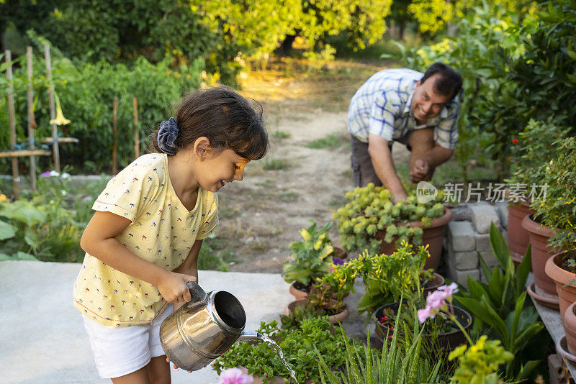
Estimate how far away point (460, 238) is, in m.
3.373
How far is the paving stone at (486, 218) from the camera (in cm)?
340.2
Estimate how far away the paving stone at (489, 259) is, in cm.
342.6
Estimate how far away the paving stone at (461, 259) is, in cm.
337.9
